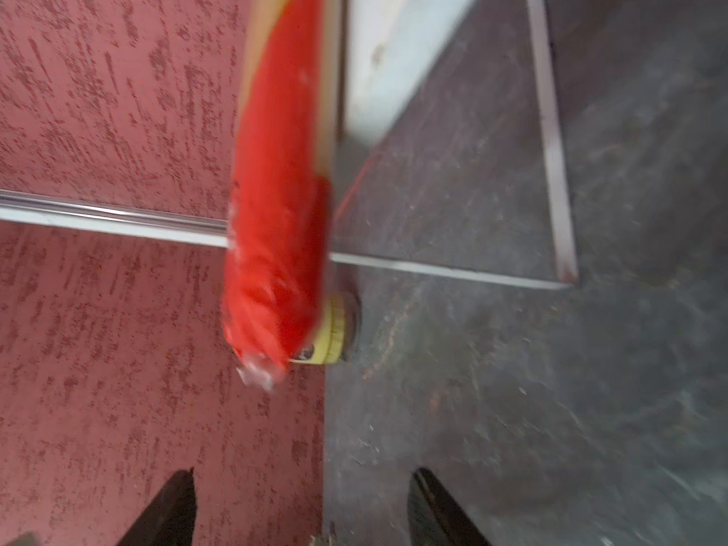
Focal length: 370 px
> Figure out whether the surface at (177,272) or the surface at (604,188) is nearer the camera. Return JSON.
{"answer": "surface at (604,188)"}
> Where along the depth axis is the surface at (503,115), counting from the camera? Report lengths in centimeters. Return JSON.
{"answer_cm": 31.3}
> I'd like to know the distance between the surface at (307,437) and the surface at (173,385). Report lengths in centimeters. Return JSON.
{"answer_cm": 28.0}
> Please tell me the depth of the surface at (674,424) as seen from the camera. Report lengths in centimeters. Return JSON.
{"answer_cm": 18.3}
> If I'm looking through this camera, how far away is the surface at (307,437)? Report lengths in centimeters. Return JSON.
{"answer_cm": 72.8}
